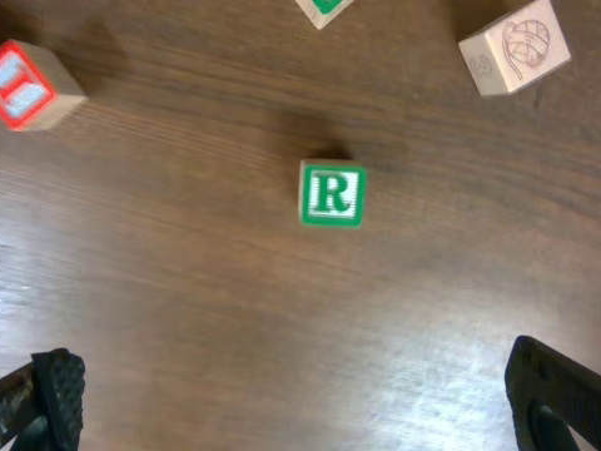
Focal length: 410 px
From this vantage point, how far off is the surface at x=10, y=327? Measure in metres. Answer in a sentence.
Relative to the camera, the surface at x=10, y=327 sits at a depth of 0.245 m.
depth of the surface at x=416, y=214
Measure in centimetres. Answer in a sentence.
In camera coordinates, the surface at x=416, y=214 has a depth of 23.5 cm.
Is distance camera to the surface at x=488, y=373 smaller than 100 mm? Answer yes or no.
No
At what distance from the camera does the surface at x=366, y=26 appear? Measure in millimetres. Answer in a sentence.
The distance between the lens and the surface at x=366, y=26 is 208 mm.
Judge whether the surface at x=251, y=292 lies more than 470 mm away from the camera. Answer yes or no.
No
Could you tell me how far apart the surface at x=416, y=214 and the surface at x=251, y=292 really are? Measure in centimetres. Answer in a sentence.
The direct distance between the surface at x=416, y=214 and the surface at x=251, y=292 works out to 10.7 cm.
